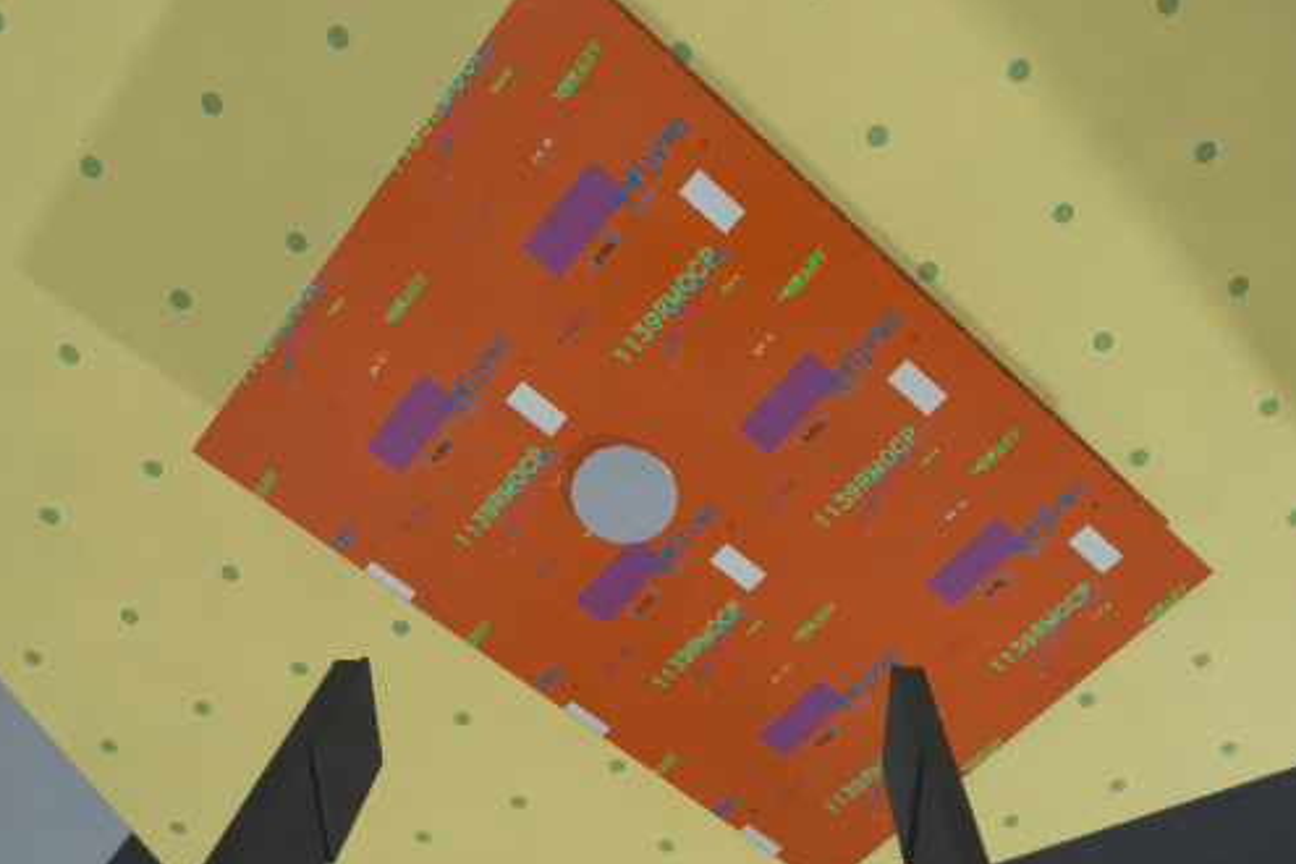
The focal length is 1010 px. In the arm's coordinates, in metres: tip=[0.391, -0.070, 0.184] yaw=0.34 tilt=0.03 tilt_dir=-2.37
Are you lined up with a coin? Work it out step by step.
Coin: at (624, 493)
Spot straight below the gripper: (681, 439)
Offset right in the picture ≈ -0.013 m
Offset up in the picture ≈ -0.013 m
Picture right, in the arm's axes = (cos(yaw), sin(yaw)) = (cos(0.34), sin(0.34)) = (0.943, 0.333)
Picture up, in the arm's axes = (-sin(yaw), cos(yaw)) = (-0.333, 0.943)
Move = offset right × picture right + offset up × picture up = -0.013 × (0.943, 0.333) + (-0.013) × (-0.333, 0.943) = (-0.008, -0.017) m
Target = tip + move = (0.391, -0.070) + (-0.008, -0.017) = (0.383, -0.087) m
Distance to move = √((-0.008)² + (-0.017)²) = 0.019 m
Lined up (within 0.02 m)? 0.019 < 0.02, so yes
